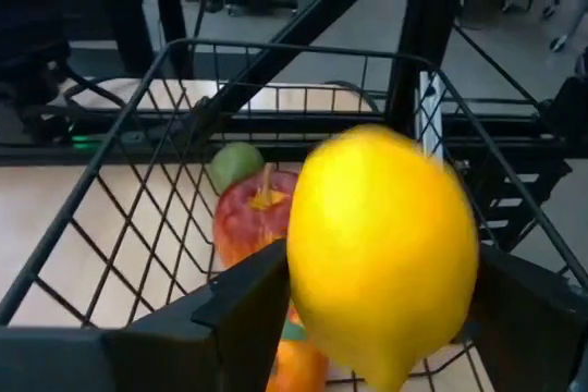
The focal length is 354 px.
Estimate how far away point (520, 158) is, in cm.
44.2
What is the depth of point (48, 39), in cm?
30.0
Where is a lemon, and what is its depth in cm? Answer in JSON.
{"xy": [382, 256], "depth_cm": 7.4}
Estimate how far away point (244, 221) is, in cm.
21.2
